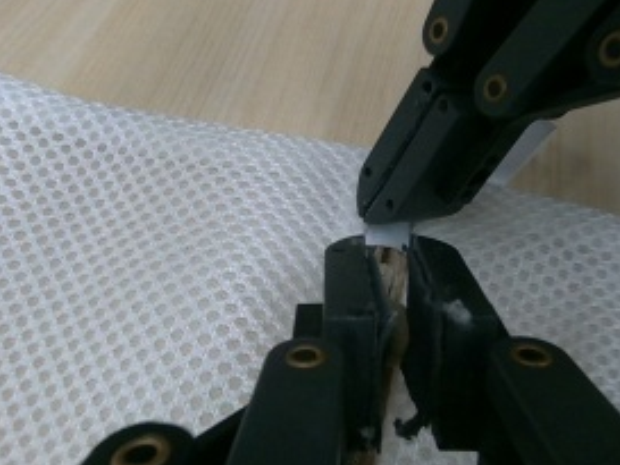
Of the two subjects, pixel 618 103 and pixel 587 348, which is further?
pixel 618 103

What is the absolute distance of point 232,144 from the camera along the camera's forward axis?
142 mm

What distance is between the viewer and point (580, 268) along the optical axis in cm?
12.2

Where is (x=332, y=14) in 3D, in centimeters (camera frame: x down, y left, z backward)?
(-8.0, -0.9, -18.3)

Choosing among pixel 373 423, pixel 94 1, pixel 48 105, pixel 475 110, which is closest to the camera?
pixel 373 423

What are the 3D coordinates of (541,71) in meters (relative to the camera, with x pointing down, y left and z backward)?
(-0.027, -0.039, -0.081)

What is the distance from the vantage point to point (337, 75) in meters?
0.17

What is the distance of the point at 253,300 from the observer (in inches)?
4.74

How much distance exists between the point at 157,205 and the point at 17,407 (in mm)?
56

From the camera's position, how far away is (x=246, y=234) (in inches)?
5.07

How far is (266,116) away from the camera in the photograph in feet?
0.51

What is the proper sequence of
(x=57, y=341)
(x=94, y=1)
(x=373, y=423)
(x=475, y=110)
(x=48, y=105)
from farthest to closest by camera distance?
1. (x=94, y=1)
2. (x=48, y=105)
3. (x=57, y=341)
4. (x=475, y=110)
5. (x=373, y=423)

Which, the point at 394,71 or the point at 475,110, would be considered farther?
the point at 394,71

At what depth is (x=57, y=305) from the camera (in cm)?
12.1

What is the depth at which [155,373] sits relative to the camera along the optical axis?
113 mm

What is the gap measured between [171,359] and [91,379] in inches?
0.68

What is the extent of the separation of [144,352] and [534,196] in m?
0.11

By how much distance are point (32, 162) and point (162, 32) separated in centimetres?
6.4

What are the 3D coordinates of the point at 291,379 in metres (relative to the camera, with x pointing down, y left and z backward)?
(0.019, 0.002, -0.062)

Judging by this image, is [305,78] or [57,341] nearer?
[57,341]

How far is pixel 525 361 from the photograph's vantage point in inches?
2.53

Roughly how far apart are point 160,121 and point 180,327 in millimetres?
62

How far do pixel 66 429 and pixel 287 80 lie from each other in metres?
0.12
